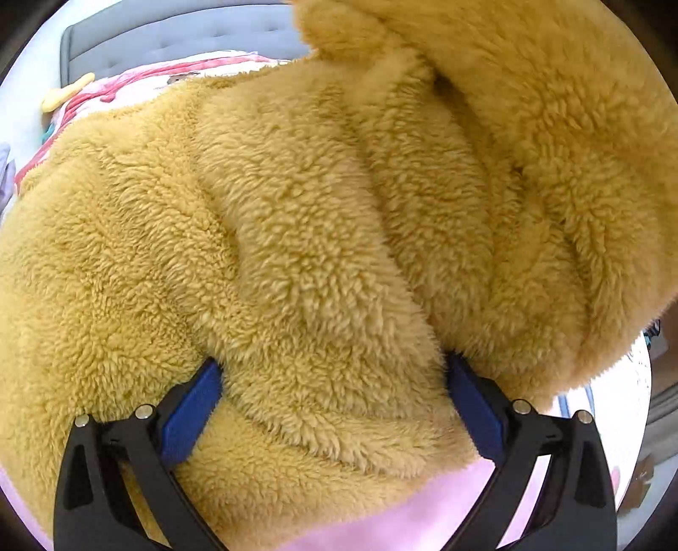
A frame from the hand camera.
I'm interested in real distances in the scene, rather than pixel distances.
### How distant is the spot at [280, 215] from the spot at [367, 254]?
3.2 centimeters or so.

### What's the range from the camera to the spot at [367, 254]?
Around 8.5 centimeters.

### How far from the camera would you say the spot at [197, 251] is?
I'd say 8.9 centimeters.

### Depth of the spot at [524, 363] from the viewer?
I'd estimate 7.6 centimeters.

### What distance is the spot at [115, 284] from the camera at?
Estimated at 7.9 centimeters.

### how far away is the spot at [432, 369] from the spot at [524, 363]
It's about 3.9 centimeters.

